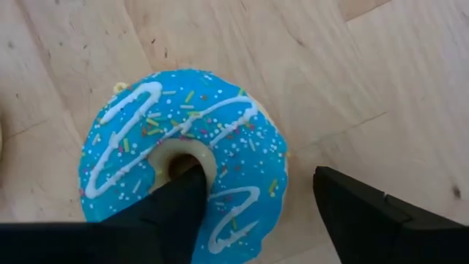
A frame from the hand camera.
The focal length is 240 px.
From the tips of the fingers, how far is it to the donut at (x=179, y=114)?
1.9 inches.

